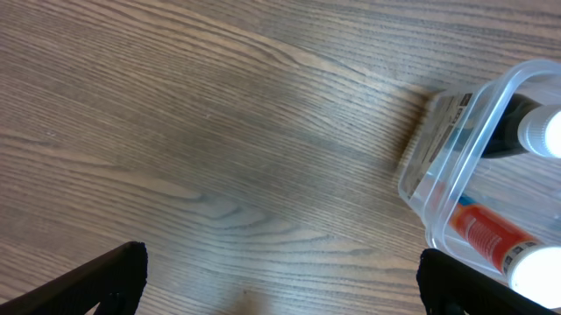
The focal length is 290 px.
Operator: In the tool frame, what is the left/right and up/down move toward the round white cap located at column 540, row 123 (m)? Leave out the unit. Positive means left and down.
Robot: (-0.144, -0.021)
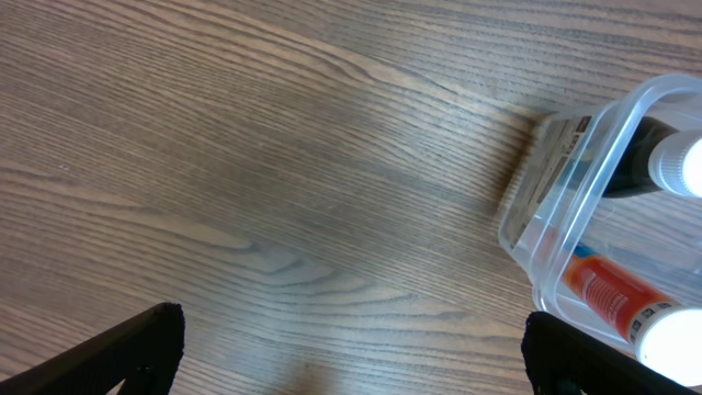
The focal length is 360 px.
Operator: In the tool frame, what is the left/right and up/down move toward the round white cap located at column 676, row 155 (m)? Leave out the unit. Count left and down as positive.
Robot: (-0.143, -0.021)
